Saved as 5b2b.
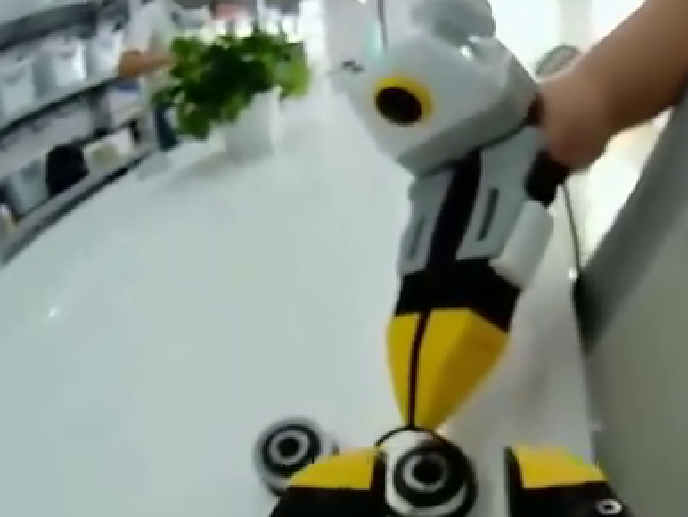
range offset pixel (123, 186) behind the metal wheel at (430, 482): 83cm
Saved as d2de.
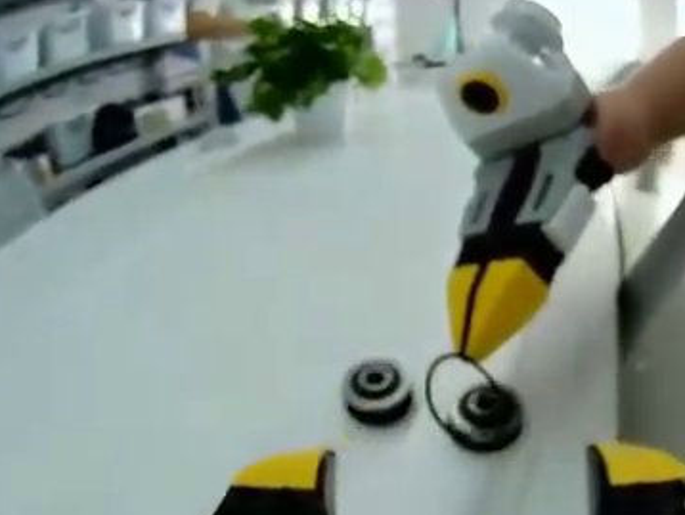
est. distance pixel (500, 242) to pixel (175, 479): 24cm
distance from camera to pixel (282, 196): 62cm
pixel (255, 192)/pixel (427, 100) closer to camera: Pixel (255, 192)
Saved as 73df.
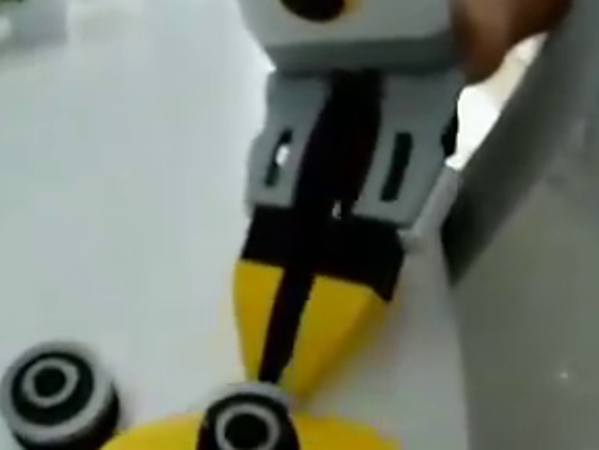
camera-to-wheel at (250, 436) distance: 13cm
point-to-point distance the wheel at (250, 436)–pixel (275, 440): 1cm
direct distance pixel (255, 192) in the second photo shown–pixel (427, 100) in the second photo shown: 82cm
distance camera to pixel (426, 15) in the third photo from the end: 14cm
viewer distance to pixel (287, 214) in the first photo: 46cm
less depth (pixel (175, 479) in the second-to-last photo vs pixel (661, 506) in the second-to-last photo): Pixel (661, 506) in the second-to-last photo
